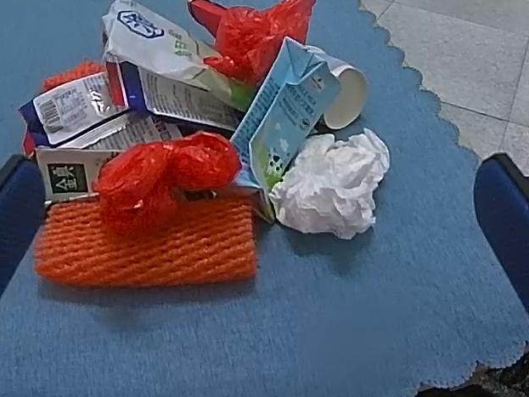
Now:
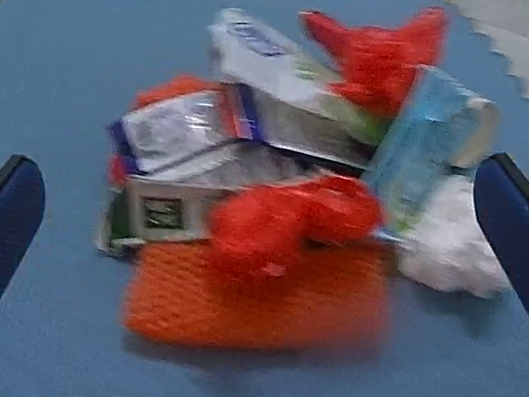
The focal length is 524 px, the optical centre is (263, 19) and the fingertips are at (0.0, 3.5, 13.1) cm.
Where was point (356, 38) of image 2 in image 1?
[226, 18]
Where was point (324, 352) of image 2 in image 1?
[204, 289]
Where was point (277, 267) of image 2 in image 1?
[151, 213]
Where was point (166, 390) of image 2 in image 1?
[72, 327]
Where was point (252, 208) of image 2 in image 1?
[127, 164]
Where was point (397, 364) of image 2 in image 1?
[271, 298]
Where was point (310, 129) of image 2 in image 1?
[191, 99]
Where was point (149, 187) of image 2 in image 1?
[53, 155]
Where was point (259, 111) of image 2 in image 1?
[143, 85]
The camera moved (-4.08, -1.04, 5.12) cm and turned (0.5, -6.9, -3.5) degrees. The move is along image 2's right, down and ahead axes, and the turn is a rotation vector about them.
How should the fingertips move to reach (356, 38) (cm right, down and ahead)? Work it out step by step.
In image 1: (226, 18)
Lens distortion: small
With the camera's turn undone = (226, 18) rotated by (-0.5, 6.9, 3.5) degrees = (289, 22)
Shift in x = 289 - 356 = -67 px
Pixels from centre = 289 - 263 = 26 px
Depth = (focal length * move right - pixels from centre * move ahead) / shift = (524 * (-4.08) - 26 * 5.12) / (-67) = (-2137.92 - 133.12) / (-67) = -2271.04 / (-67) = 33.9 cm
Right of the camera = (x - centre x) * depth / focal length = (356 - 263) * 33.9 / 524 = 6.0 cm
Down from the camera = (y - centre y) * depth / focal length = (38 - 19) * 33.9 / 524 = 1.2 cm
Offset = (right, down, depth) - fingertips = (6.0, 1.2, 33.9) - (0.0, 3.5, 13.1) = (6.0, -2.3, 20.8) cm
Between the fingers? no
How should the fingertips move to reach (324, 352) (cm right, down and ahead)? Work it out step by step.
In image 1: (204, 289)
Lens distortion: too large to triangulate
Estimated depth: about 22.8 cm
Right of the camera: about 3.2 cm
Down from the camera: about 17.1 cm
Offset = (right, down, depth) - fingertips = (3.2, 17.1, 22.8) - (0.0, 3.5, 13.1) = (3.2, 13.6, 9.7) cm
Between the fingers? no
